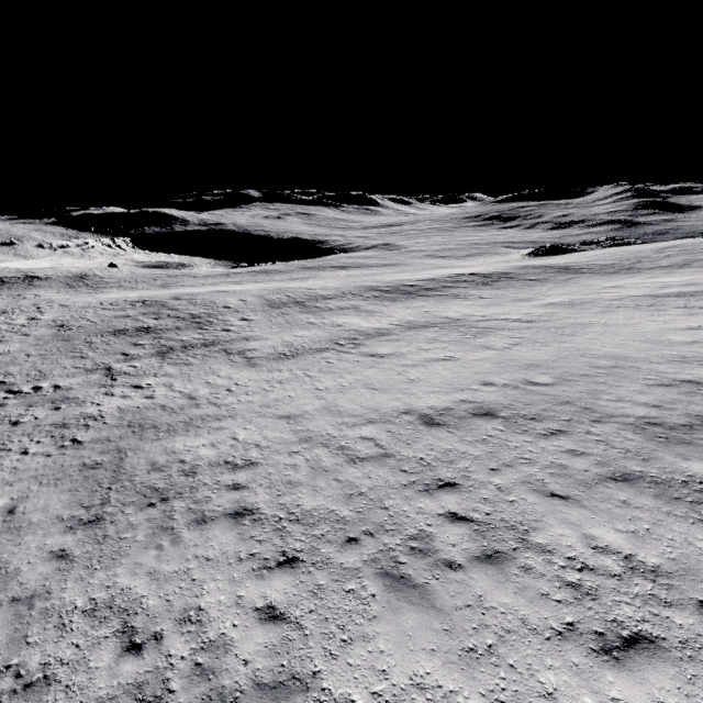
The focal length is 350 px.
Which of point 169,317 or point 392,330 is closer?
point 392,330

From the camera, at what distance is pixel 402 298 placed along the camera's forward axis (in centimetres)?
3591

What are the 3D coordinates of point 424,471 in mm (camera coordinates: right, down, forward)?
(1948, 3208, 9375)

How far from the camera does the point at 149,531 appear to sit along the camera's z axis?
862 cm

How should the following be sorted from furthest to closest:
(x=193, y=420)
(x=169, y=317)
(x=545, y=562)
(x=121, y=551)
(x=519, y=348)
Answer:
(x=169, y=317) → (x=519, y=348) → (x=193, y=420) → (x=121, y=551) → (x=545, y=562)

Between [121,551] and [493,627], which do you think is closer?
[493,627]

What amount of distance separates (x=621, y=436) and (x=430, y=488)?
5.71 metres

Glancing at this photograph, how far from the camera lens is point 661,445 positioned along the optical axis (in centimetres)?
917

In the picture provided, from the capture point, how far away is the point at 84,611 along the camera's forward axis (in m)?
6.76

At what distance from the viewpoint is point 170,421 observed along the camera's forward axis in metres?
14.7

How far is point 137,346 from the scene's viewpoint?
25.3 m

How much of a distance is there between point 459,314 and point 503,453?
19.9m

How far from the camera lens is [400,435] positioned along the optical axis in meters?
11.3

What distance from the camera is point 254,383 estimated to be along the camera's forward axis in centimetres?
1772

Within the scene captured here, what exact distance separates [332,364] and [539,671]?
50.6 ft

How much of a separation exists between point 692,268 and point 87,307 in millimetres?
61953

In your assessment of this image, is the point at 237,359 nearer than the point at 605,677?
No

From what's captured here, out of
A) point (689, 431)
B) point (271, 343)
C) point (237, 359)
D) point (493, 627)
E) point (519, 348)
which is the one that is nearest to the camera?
point (493, 627)

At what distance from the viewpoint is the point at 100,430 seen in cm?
1462

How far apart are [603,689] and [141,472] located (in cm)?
1199

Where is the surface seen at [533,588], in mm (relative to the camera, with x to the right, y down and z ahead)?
(3115, 4056, 6023)

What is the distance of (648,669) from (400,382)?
11.3 m

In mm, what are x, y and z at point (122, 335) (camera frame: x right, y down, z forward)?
(-18111, -1260, 27797)
